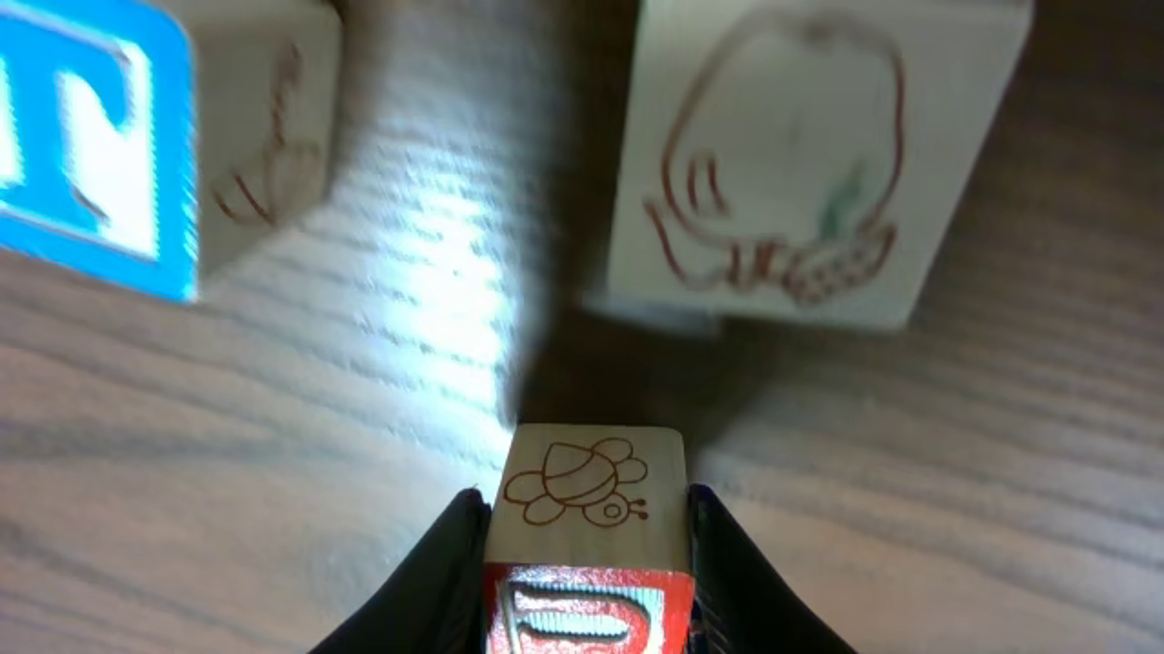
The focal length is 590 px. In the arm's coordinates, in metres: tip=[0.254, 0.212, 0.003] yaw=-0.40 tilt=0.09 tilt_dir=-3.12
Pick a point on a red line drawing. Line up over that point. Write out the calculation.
Red line drawing: at (584, 473)
Where the gripper would land: (575, 541)
Offset right in the picture ≈ 0.001 m
Offset up in the picture ≈ 0.012 m
Picture right, in the arm's axes = (cos(yaw), sin(yaw)) = (cos(-0.40), sin(-0.40)) = (0.921, -0.389)
Picture up, in the arm's axes = (-sin(yaw), cos(yaw)) = (0.389, 0.921)
Move = offset right * picture right + offset up * picture up = 0.001 * (0.921, -0.389) + 0.012 * (0.389, 0.921) = (0.006, 0.011) m
New position = tip + move = (0.254, 0.212) + (0.006, 0.011) = (0.260, 0.223) m
Length of the move = sqrt(0.006^2 + 0.011^2) = 0.013 m
Lined up before moving (within 0.02 m)? 0.013 < 0.02, so yes
